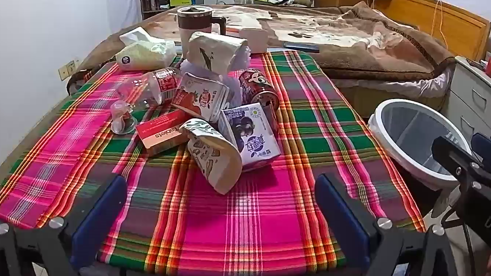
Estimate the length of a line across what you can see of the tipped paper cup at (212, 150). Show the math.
Actual size ≈ 8.9 cm
Edge pixels: (189, 119), (236, 182)
Size in the image = √((236 − 189)² + (182 − 119)²) = 79 px
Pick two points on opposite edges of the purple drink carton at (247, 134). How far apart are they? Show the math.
Actual size ≈ 7.2 cm
Edge pixels: (235, 107), (261, 166)
Size in the image = √((261 − 235)² + (166 − 107)²) = 64 px
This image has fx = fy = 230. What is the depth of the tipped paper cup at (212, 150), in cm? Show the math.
Distance from the camera = focal length × actual size ÷ size in the image = 230 × 8.9 ÷ 79 = 25.9 cm
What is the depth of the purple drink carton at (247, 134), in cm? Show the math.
Distance from the camera = focal length × actual size ÷ size in the image = 230 × 7.2 ÷ 64 = 25.9 cm
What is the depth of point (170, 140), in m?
0.289
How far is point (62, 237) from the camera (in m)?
0.055
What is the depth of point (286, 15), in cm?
149.3
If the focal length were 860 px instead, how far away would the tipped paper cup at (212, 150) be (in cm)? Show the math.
Distance from the camera = focal length × actual size ÷ size in the image = 860 × 8.9 ÷ 79 = 96.9 cm
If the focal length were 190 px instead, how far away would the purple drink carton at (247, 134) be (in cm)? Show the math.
Distance from the camera = focal length × actual size ÷ size in the image = 190 × 7.2 ÷ 64 = 21.4 cm
